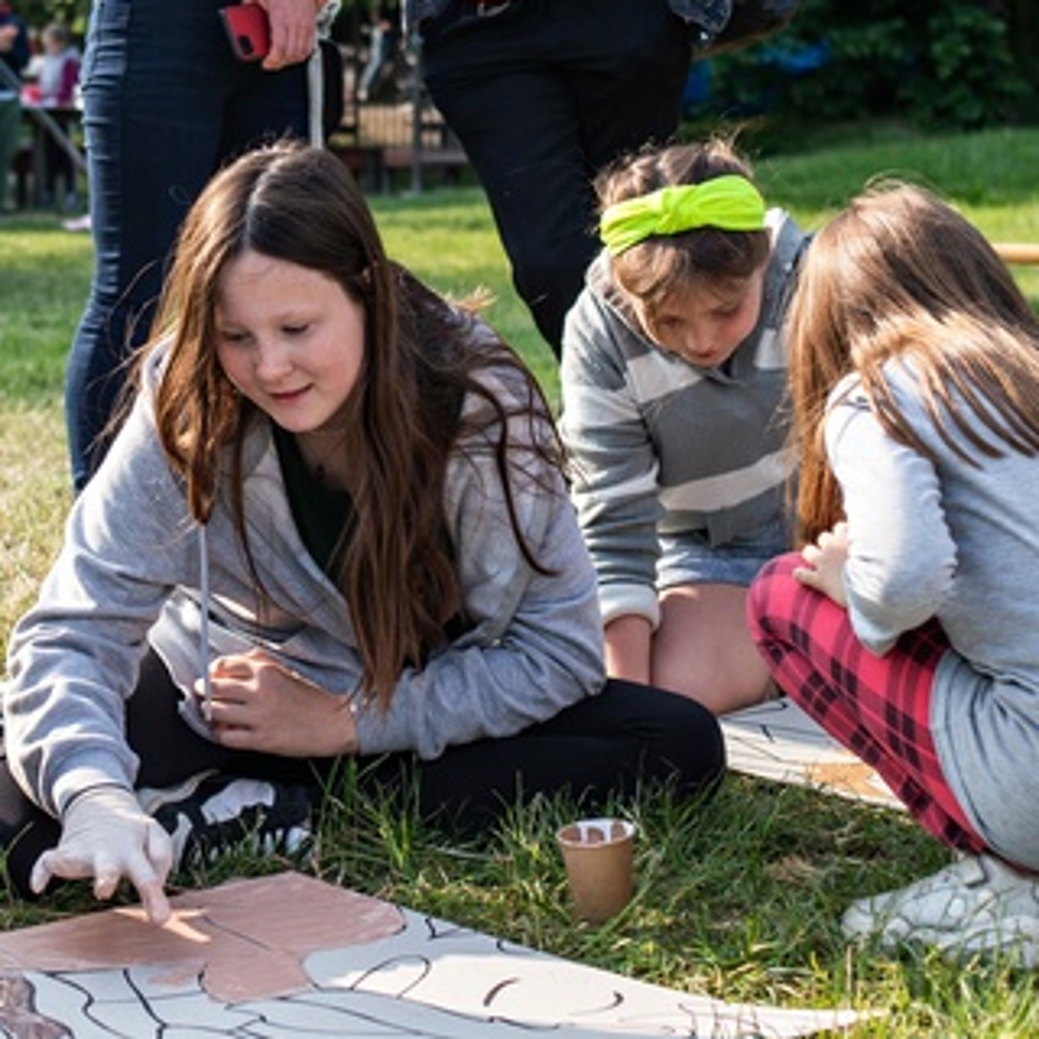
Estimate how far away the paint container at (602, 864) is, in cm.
270.9
